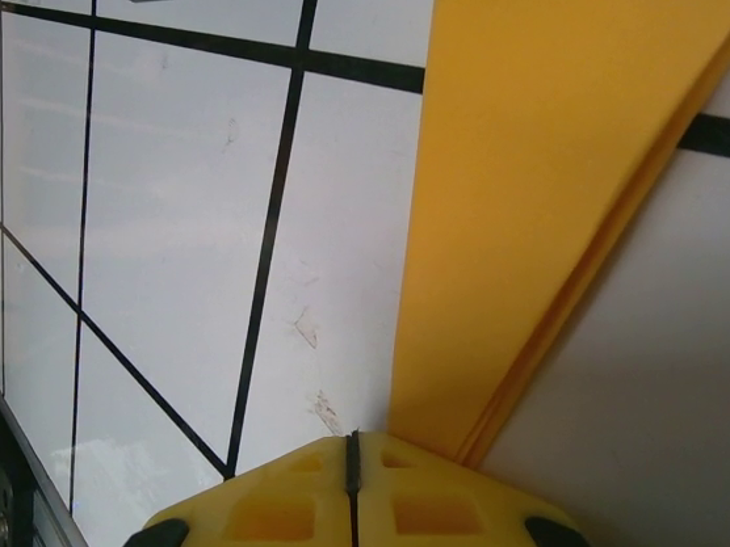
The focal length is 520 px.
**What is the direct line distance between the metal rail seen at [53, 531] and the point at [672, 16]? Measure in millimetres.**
Roughly 300 mm.

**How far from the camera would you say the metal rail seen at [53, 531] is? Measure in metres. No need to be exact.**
Roughly 0.24 m.

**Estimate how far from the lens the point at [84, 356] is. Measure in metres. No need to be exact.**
Roughly 0.19 m.

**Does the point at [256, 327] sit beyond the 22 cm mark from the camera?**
Nope.

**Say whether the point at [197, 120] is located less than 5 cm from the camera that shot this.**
Nope.

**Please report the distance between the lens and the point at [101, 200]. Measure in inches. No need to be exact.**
Roughly 7 in.

